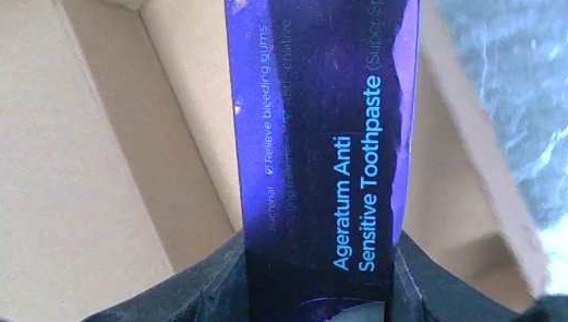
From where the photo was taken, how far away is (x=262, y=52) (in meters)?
0.09

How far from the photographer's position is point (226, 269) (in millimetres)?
104

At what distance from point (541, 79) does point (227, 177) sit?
20.5 cm

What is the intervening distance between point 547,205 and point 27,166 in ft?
0.95

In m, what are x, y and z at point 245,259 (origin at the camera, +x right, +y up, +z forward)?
(-0.009, -0.023, 0.113)

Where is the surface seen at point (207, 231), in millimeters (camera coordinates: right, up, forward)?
(-48, -46, 312)

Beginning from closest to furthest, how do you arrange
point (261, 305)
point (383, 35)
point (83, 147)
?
point (383, 35) → point (261, 305) → point (83, 147)

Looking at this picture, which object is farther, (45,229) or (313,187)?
(45,229)

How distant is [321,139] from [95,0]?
27.4 cm

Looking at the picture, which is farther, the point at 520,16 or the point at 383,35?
the point at 520,16

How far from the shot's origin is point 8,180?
271 mm

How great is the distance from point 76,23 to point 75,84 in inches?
1.57

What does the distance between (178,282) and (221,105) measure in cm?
23.6

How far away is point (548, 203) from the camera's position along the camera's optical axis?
251mm

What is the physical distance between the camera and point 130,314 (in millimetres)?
80

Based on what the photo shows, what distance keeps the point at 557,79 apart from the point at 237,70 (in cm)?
22.2

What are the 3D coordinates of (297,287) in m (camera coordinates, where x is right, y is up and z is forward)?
(0.003, -0.029, 0.109)

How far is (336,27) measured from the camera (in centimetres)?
9.1

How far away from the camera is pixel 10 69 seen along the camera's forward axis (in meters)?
0.28

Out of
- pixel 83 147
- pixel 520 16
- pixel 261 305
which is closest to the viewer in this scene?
pixel 261 305

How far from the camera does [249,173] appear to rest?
0.10 metres

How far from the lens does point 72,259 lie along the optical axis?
270 mm

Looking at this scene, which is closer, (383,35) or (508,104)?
(383,35)
